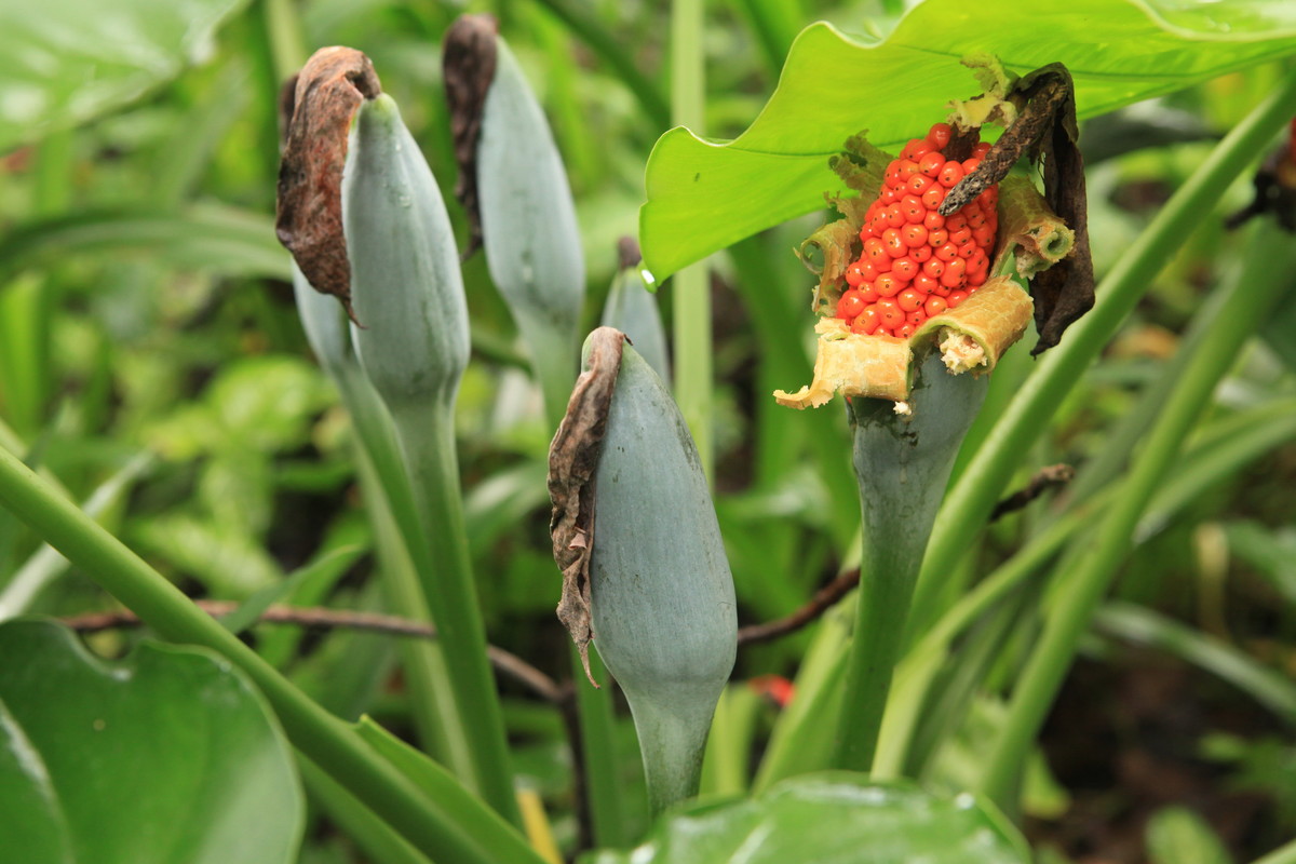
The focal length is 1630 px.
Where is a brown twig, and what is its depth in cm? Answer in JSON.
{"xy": [348, 623], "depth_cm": 47.5}
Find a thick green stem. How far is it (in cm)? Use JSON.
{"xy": [458, 595], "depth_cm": 44.1}
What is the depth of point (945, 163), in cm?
32.4
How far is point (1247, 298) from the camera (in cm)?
48.5
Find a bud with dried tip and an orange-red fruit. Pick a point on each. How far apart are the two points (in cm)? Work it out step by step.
Bud with dried tip: pixel (648, 565), depth: about 33.9 cm
Orange-red fruit: pixel (919, 242), depth: about 32.4 cm
Gap in the image plane: about 8.5 cm
Depth gap = 33.9 - 32.4 = 1.5 cm
Distance = sqrt(gap in the image plane^2 + depth gap^2) = sqrt(8.5^2 + 1.5^2) = 8.6 cm
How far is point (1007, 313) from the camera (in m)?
0.321
